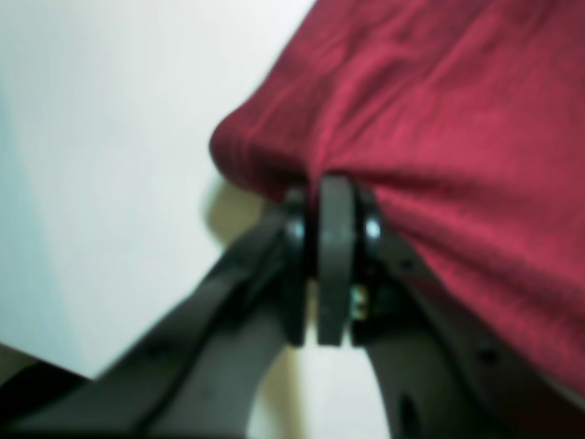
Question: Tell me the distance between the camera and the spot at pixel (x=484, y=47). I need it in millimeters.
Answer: 162 mm

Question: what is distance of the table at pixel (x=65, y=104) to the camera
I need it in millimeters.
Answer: 198 mm

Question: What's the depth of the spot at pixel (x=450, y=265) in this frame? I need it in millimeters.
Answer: 160 mm

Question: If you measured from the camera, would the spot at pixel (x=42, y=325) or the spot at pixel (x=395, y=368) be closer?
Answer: the spot at pixel (x=395, y=368)

